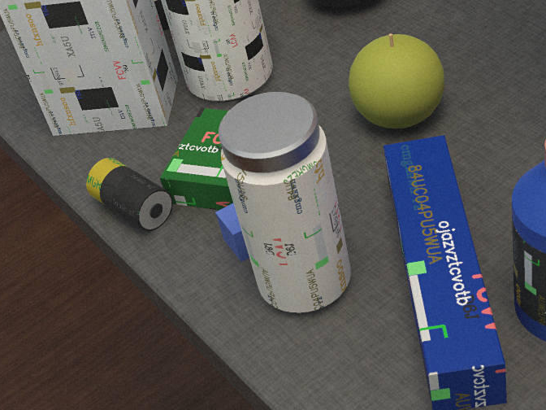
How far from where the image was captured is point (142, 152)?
0.809 meters

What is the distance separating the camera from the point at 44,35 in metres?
0.771

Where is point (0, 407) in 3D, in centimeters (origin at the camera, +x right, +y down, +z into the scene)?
(-45.6, 33.8, 171.0)

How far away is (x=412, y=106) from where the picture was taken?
735 mm

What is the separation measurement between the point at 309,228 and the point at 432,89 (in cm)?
18.7

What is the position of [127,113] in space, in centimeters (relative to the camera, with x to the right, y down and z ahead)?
(-11.6, -7.3, 82.0)

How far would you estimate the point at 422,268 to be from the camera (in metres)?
0.620

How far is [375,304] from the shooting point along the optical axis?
65.8cm

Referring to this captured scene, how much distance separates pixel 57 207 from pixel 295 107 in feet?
4.983

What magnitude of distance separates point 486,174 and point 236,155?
0.228 m

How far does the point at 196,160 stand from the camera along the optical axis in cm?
74.7

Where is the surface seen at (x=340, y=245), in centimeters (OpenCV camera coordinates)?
(4.3, 2.5, 64.1)

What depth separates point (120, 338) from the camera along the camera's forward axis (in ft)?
5.803

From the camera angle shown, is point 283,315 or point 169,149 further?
point 169,149

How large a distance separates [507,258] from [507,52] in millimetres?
219

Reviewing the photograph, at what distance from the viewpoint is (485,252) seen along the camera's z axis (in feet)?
2.206

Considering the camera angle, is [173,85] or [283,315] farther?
[173,85]

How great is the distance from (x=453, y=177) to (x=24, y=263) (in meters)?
1.411

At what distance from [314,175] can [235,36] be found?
240mm

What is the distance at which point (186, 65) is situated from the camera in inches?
32.29
